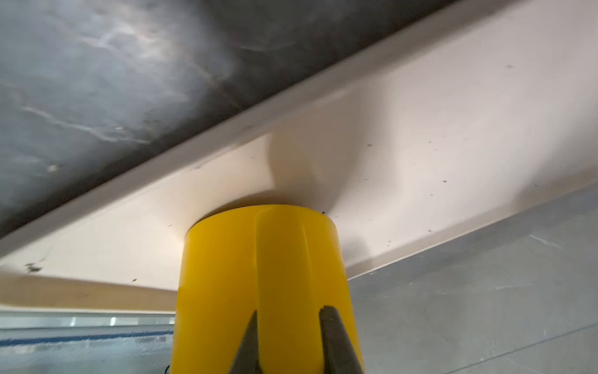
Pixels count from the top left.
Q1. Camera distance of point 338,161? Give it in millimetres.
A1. 130 mm or so.

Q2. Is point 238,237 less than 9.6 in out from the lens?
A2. Yes.

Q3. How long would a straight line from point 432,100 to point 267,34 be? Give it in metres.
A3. About 0.069 m, straight-line.

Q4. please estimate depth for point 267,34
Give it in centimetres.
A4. About 7.1 cm from the camera.

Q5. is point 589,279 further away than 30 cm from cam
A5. Yes.

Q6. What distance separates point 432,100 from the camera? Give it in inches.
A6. Close to 4.3 in.

